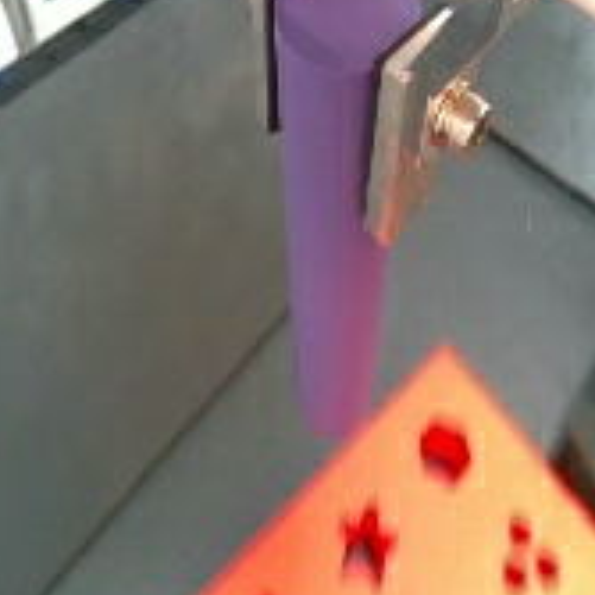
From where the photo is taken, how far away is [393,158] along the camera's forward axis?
131 millimetres

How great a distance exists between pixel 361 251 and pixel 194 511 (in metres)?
0.273

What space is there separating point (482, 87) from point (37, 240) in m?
0.428

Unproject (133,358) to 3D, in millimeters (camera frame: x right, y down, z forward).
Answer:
(-115, 32, 395)

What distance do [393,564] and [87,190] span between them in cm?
26.5

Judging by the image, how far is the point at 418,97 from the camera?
0.118 metres

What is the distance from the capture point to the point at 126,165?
15.18 inches

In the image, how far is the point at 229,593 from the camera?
32.6 cm

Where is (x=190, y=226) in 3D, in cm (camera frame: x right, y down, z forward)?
(-7.9, -4.0, 41.3)

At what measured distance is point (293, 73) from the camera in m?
0.131

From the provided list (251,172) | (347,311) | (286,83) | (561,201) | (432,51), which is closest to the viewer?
(432,51)

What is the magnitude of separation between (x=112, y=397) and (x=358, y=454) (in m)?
0.170

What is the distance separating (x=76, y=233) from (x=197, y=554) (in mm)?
181

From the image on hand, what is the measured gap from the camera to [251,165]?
438 millimetres

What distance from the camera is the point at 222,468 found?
41.1 cm

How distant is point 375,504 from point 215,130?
0.232 m

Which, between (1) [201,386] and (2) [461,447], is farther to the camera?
(1) [201,386]

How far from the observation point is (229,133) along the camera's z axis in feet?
1.400

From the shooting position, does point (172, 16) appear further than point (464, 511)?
Yes

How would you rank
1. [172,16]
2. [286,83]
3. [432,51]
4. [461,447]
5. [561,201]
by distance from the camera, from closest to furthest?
[432,51], [286,83], [461,447], [172,16], [561,201]

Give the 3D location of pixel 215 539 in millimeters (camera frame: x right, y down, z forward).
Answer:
(-56, 125, 389)

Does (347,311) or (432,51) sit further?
(347,311)

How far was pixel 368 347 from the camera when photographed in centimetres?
21.6
